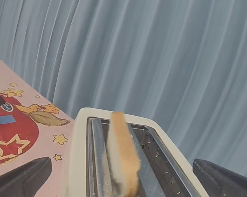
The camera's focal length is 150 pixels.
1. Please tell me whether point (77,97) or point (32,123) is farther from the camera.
Point (77,97).
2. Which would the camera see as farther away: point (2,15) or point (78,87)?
Point (2,15).
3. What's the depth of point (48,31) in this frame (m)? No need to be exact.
About 1.26 metres.
